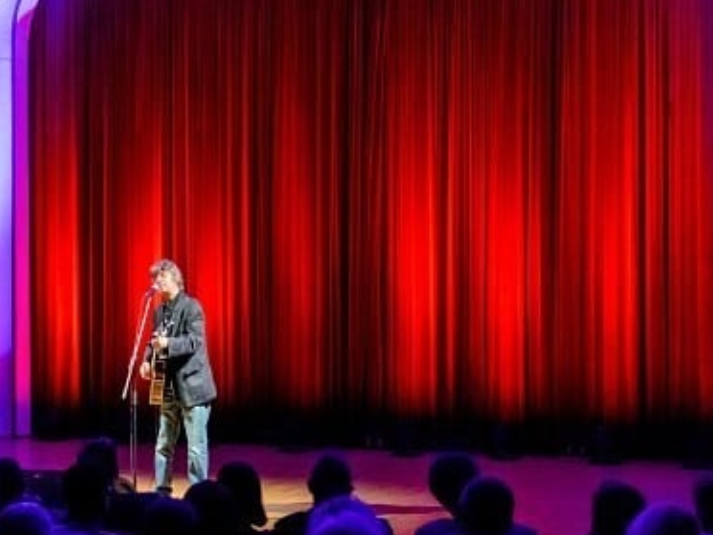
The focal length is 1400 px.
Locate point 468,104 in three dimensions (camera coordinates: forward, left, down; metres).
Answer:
(12.19, -0.95, -1.40)

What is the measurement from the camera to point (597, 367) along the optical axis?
38.5ft

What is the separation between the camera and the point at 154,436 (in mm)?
13121

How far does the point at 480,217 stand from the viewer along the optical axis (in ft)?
40.0

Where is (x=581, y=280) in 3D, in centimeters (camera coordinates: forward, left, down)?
(1185, -184, 11)

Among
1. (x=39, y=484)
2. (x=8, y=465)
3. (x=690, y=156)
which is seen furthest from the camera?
(x=690, y=156)

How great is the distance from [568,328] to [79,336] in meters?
4.58

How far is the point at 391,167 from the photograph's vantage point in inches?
490

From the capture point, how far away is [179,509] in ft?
12.6

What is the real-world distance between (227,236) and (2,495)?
763 cm

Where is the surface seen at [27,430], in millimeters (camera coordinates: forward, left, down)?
(13194, 3164, 1573)

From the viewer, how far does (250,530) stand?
18.1 ft

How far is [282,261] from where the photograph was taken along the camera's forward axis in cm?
1269

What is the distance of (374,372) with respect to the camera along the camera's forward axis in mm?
12407

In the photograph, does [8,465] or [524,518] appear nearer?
[8,465]

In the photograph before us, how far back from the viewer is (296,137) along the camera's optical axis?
41.5ft

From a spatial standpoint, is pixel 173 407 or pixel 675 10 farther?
pixel 675 10

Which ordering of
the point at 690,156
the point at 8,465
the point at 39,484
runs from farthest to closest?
1. the point at 690,156
2. the point at 39,484
3. the point at 8,465

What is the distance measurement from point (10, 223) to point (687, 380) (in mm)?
6317

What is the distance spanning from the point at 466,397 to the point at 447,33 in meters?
3.14

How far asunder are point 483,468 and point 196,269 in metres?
3.39

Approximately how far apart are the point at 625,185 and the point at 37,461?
17.5 feet

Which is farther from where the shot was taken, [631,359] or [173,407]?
[631,359]
